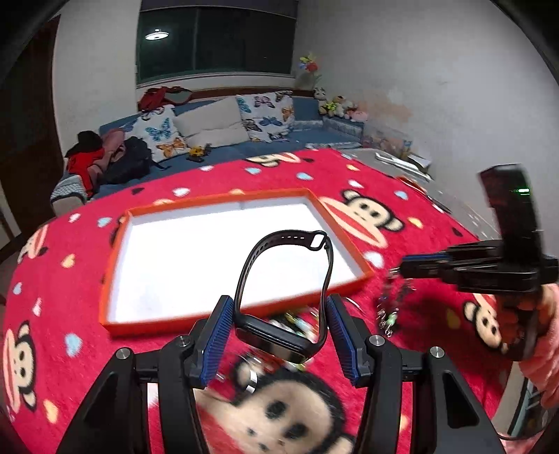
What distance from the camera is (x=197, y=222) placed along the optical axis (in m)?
0.31

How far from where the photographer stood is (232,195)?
1.059ft

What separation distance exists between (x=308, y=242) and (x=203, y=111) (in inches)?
69.49

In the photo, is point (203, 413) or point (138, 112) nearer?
point (203, 413)

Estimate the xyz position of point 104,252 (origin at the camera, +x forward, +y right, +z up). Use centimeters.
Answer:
(24.6, -26.8, -1.5)

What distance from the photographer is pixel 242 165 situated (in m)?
0.48

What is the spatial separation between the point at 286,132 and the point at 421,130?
4.250ft

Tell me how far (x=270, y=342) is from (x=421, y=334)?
0.678 ft

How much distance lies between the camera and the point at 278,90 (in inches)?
82.12

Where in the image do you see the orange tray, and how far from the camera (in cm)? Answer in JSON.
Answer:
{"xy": [117, 258], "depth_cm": 21.4}

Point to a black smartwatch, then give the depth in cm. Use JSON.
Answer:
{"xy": [276, 335], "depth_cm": 10.4}

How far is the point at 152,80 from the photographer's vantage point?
1.50m

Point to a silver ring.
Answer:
[252,377]

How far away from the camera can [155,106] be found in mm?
1273

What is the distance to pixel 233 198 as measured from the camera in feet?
1.07

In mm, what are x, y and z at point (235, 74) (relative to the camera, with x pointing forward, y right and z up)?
(1933, -530, 2010)

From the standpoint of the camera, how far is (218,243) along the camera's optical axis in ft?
0.92

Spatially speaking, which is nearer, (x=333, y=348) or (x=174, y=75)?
(x=333, y=348)

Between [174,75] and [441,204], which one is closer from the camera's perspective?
[441,204]
